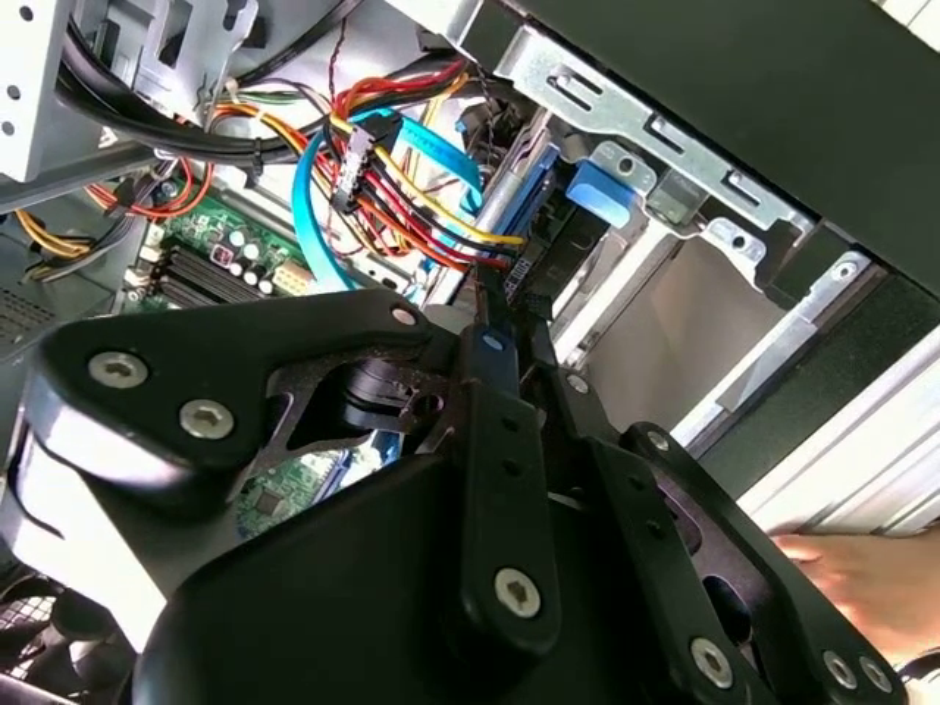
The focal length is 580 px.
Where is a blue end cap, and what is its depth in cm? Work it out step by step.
Position in the image: (595, 190)
Endpoints: (575, 178), (629, 211)
Size in pixels = sqrt((629 - 575)^2 + (211 - 178)^2) = 63 px
True size: about 1.6 cm
Depth = focal length * true size / size in pixels = 580 * 1.6 / 63 = 14.7 cm
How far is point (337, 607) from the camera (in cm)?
6.1
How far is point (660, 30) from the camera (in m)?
0.118
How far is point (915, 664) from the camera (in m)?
0.425
